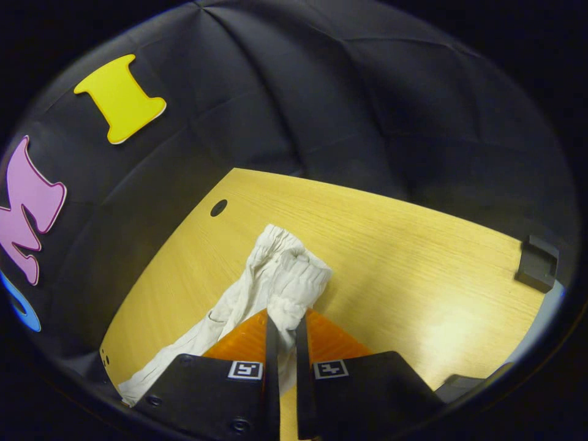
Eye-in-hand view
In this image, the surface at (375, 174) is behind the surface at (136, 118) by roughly 23.1 cm.
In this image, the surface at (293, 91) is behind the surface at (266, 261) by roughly 19.4 cm.
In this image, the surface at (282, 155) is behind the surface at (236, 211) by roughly 17.6 cm.
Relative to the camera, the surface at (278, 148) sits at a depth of 54.7 cm.
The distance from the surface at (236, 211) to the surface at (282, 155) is 28.1 cm.
